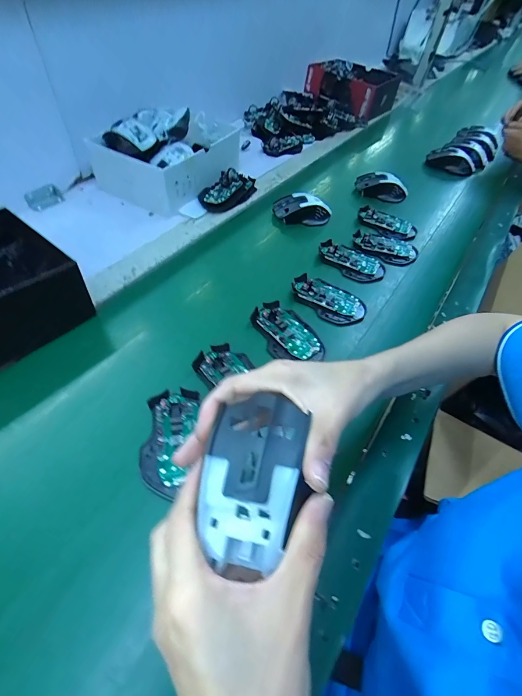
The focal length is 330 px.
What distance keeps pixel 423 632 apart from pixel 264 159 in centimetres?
87.9

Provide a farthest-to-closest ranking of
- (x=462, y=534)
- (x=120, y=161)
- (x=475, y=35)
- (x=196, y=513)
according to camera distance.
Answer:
(x=475, y=35), (x=120, y=161), (x=462, y=534), (x=196, y=513)

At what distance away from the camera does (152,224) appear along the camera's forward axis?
63.2cm

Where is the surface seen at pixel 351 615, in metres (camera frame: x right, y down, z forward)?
(0.077, 0.229, 0.282)

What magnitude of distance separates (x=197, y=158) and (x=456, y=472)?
66.2 centimetres

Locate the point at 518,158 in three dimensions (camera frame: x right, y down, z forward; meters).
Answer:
(0.636, -0.467, 0.823)

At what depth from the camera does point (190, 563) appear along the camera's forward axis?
0.528 ft

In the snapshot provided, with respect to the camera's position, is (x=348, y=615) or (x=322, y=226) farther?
(x=322, y=226)

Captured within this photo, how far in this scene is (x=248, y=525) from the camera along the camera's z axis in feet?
0.57

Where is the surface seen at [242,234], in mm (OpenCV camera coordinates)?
(-37, -225, 655)

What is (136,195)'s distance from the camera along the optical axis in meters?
0.63

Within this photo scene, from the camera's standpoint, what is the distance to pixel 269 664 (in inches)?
5.63

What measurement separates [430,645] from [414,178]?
0.89m

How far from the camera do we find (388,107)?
3.604 feet

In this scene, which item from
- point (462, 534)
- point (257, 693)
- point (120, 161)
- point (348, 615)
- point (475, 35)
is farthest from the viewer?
point (475, 35)

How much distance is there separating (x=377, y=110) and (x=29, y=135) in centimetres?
96.9

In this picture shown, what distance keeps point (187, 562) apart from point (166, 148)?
66.1 cm

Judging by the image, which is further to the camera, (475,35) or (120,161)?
(475,35)

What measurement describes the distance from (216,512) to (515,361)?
296 millimetres

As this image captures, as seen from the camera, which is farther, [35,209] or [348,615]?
[35,209]

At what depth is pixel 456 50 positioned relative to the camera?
1.56m

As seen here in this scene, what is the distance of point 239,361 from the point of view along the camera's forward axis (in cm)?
41.7

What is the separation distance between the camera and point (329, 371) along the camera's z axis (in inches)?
9.47
